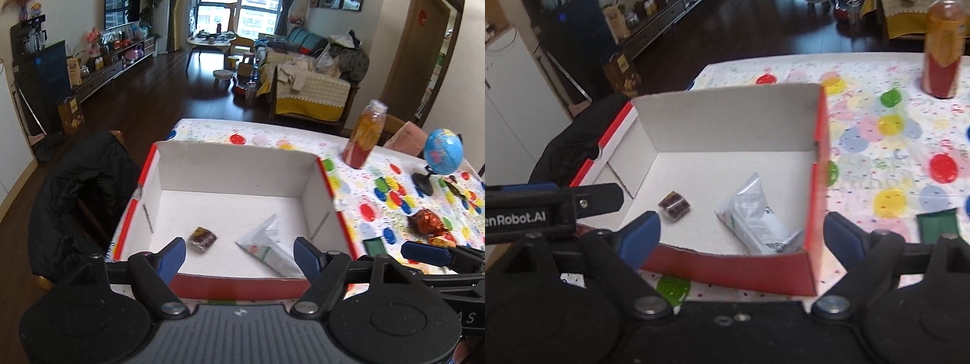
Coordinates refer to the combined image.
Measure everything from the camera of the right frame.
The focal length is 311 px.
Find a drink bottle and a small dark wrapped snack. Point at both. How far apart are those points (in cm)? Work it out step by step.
Drink bottle: pixel (943, 43), depth ≈ 37.0 cm
Small dark wrapped snack: pixel (674, 205), depth ≈ 37.6 cm
Difference in the image plane ≈ 44.2 cm
Depth difference = 37.6 − 37.0 = 0.6 cm
Straight-line distance = √(difference in the image plane² + depth difference²) = √(44.2² + 0.6²) = 44.2 cm
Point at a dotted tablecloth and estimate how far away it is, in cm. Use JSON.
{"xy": [887, 126], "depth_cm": 41.6}
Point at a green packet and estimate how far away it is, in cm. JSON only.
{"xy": [938, 226], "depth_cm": 27.8}
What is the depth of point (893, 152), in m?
0.380
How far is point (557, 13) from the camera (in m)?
1.695
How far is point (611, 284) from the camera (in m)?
0.062
